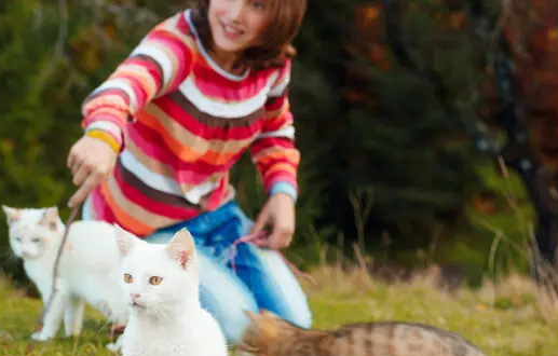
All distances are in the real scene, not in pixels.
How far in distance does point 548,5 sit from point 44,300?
34.0ft

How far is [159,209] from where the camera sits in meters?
4.46

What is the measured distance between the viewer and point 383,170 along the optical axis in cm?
1672

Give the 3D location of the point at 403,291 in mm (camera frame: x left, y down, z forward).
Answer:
(-854, 782, 7438)

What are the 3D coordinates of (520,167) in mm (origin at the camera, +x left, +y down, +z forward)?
(-2642, -113, 11772)

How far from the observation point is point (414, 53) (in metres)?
12.1

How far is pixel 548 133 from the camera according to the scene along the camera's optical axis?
16.3m

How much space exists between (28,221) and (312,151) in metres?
11.0

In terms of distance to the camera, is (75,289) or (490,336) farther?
(490,336)

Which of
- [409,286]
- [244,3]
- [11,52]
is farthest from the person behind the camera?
[11,52]

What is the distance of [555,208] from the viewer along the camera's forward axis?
39.3 feet

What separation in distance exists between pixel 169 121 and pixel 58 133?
1034 cm

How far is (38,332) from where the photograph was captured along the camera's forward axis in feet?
15.2

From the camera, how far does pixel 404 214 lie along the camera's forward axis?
53.4 feet

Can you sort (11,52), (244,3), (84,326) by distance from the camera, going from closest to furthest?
(244,3) → (84,326) → (11,52)

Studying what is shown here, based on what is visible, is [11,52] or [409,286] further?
[11,52]

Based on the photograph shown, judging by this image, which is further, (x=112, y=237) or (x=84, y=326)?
(x=84, y=326)

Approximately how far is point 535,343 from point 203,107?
252 centimetres

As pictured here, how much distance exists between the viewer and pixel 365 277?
7.46 meters

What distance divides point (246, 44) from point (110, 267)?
1.04 meters

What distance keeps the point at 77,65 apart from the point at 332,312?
912 centimetres

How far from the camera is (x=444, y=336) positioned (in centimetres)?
415

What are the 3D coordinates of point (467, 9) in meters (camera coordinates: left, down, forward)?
(-2.16, -1.93, 12.26)
